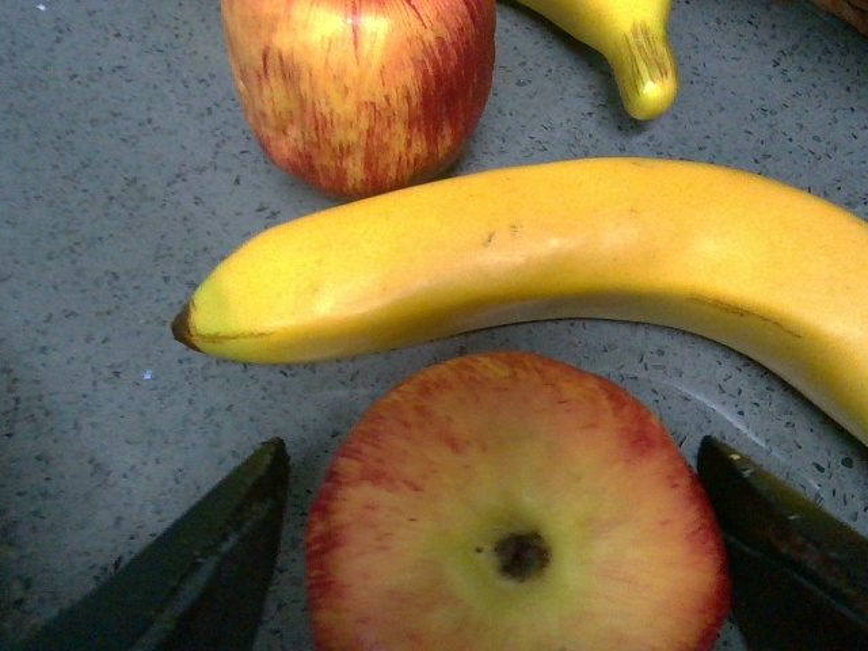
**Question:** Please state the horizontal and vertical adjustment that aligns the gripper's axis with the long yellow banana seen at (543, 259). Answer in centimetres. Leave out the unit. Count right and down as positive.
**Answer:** (1.5, -2.5)

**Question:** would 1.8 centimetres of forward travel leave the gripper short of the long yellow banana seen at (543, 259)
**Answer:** Yes

